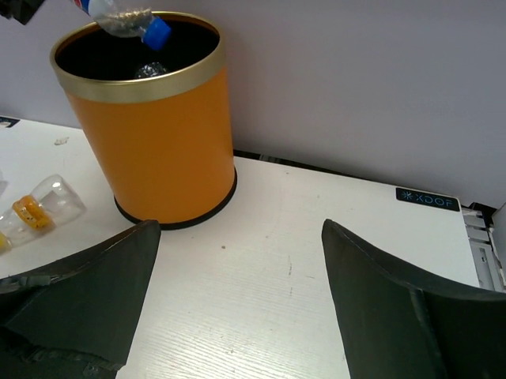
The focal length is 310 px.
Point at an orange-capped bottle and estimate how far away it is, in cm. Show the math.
Position in the image: (35, 209)
Endpoints: (25, 196), (44, 233)
Apparent size = sqrt((44 - 25)^2 + (233 - 196)^2) = 42 px
Real size: about 6.9 cm
Distance from the camera = focal length * real size / apparent size = 310 * 6.9 / 42 = 50.9 cm
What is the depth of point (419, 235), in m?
0.513
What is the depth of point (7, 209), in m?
0.551
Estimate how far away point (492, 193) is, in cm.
54.1
